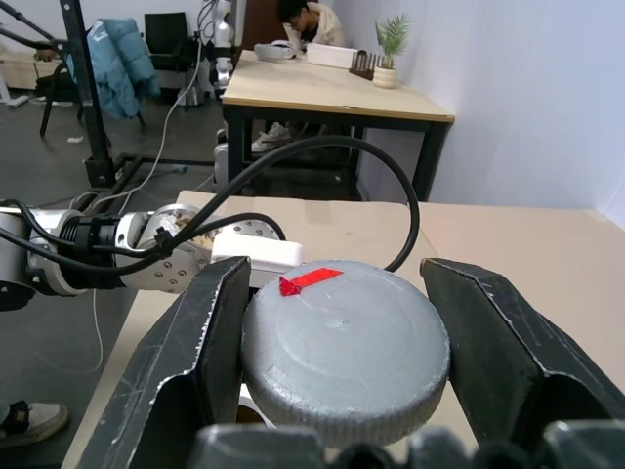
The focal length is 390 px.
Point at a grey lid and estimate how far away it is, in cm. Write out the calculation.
Position in the image: (346, 357)
Opposite edges: (242, 354), (448, 354)
Apparent span = 448 − 242 = 206 px
Actual span ≈ 4.2 cm
Distance from the camera = focal length × actual span / apparent span = 390 × 4.2 / 206 = 8.0 cm
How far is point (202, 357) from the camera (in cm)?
6.0
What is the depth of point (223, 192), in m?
0.208
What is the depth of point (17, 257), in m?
0.282
